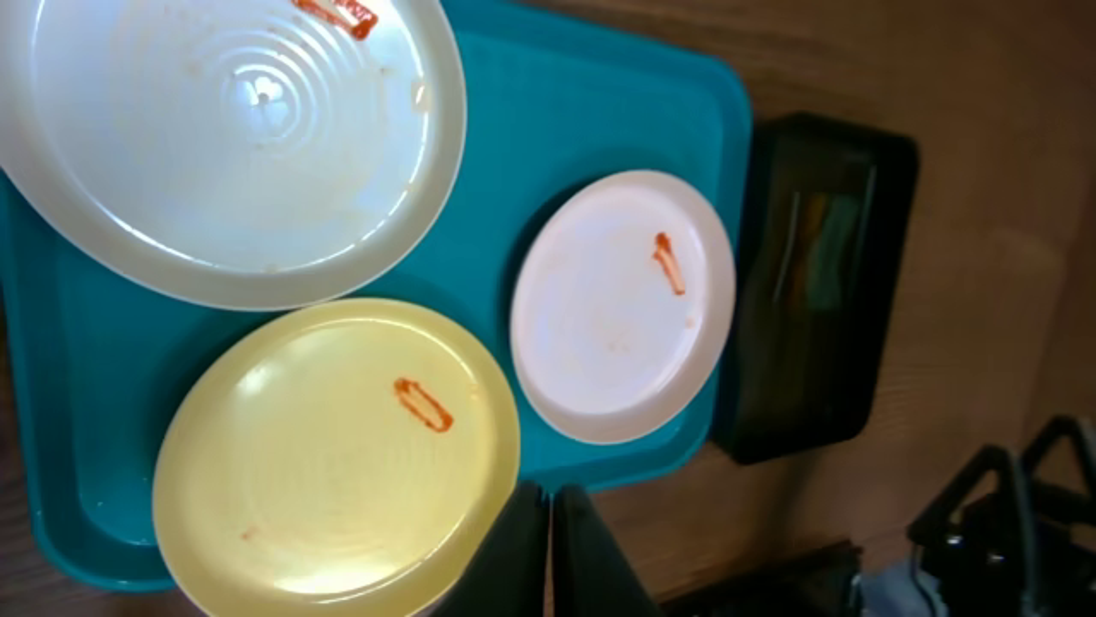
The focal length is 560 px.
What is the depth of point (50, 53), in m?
0.21
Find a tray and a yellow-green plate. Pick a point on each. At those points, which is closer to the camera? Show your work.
Tray: at (583, 103), depth ≈ 34.9 cm
Yellow-green plate: at (334, 455), depth ≈ 30.4 cm
Compare the depths: 30.4 < 34.9
Closer to the camera: yellow-green plate
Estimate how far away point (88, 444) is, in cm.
25.3
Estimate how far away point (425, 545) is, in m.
0.34
